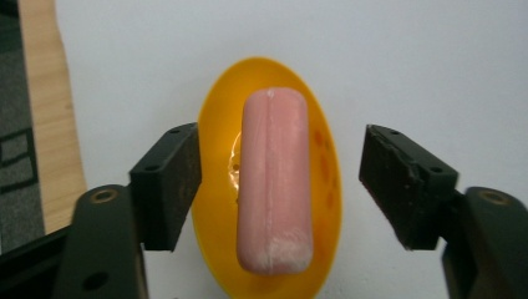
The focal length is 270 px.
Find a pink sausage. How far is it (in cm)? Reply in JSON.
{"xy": [274, 233], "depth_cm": 9.7}
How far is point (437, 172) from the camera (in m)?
0.07
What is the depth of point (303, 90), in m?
0.15
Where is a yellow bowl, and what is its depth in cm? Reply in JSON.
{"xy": [255, 74], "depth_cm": 15.5}
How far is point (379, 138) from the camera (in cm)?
9.4
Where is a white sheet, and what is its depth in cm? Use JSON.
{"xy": [411, 66], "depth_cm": 22.0}
